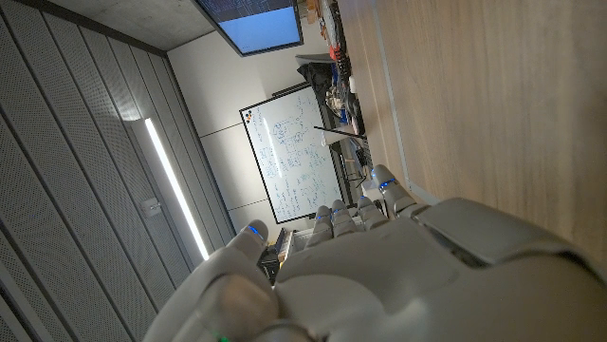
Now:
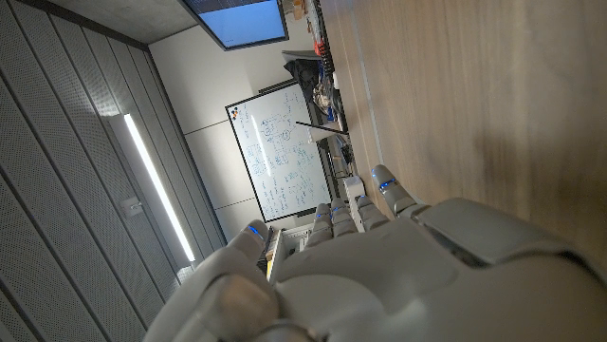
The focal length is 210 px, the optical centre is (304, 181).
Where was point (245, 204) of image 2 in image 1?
[258, 205]
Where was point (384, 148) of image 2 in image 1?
[407, 152]
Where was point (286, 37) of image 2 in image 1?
[301, 42]
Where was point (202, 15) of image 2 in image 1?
[222, 24]
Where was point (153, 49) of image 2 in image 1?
[171, 56]
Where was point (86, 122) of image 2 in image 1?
[111, 126]
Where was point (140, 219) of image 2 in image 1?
[159, 219]
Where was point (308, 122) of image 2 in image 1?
[321, 125]
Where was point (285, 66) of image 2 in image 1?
[299, 70]
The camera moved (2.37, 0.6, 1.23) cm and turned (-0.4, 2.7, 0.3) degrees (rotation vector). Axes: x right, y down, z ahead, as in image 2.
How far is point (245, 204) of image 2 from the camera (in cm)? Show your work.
In image 1: (258, 205)
Lens distortion: small
Corrected for the turn = (258, 205) rotated by (0.4, -2.7, -0.3) degrees = (248, 204)
Shift in x = 248 - 245 = 3 px, too small to triangulate
Depth ≈ 255.5 cm
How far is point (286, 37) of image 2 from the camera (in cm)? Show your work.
In image 1: (301, 42)
Lens distortion: small, but non-square pixels can throw off triangulation
Depth ≈ 115.0 cm
